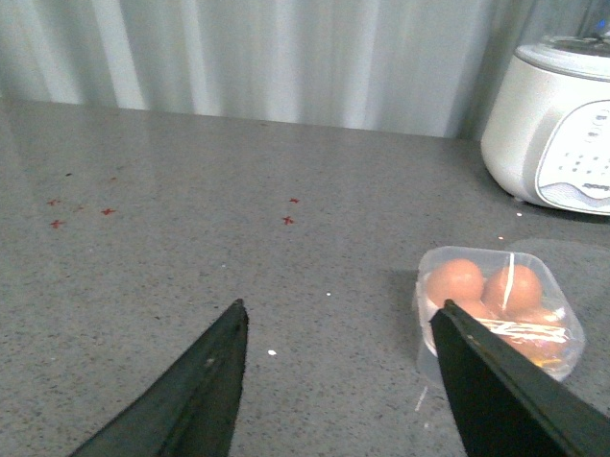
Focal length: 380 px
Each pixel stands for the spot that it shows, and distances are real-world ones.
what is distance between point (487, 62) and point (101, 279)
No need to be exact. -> Straight line: 26 in.
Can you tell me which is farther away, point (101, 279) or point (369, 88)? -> I think point (369, 88).
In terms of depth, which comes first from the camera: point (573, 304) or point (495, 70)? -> Closer: point (573, 304)
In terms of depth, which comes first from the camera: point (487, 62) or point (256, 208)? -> Point (256, 208) is in front.
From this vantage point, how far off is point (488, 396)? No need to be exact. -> The camera is 3 in from point (488, 396).
